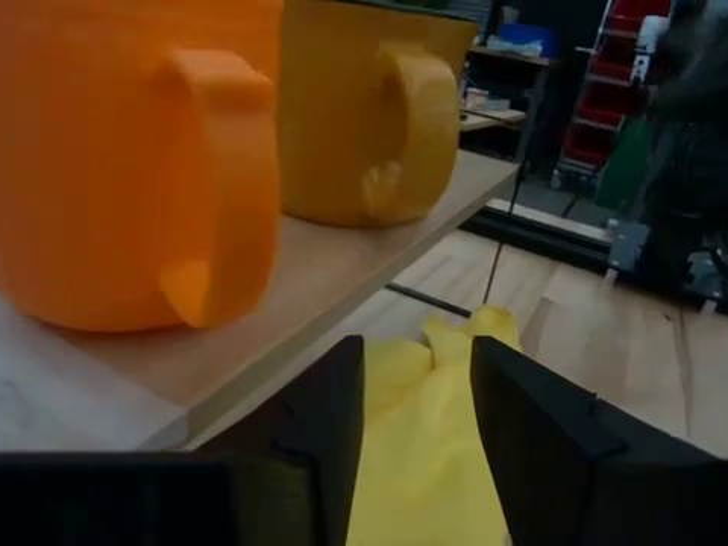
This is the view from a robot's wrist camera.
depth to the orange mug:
109 mm
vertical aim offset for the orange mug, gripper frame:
up by 45 mm
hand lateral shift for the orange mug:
left by 75 mm
